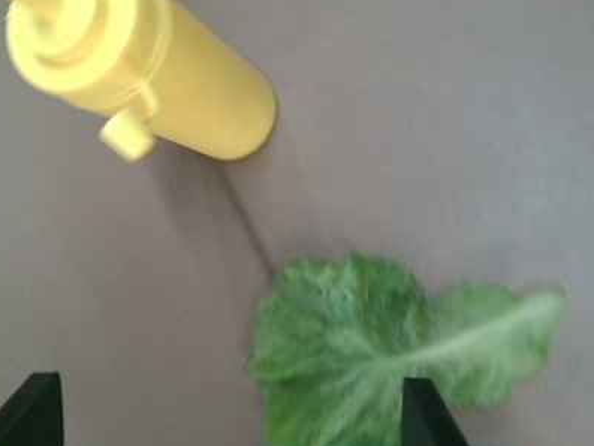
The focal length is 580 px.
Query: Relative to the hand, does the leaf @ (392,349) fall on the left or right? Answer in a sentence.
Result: The lateral correction needed for the leaf @ (392,349) is to the right.
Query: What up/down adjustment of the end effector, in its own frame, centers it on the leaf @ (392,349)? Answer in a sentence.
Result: In gripper coordinates, the vertical correction needed to align with the leaf @ (392,349) is 47 millimetres down.
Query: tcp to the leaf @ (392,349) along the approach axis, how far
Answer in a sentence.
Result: The gripper's remaining advance to be level with the leaf @ (392,349) is 140 millimetres.
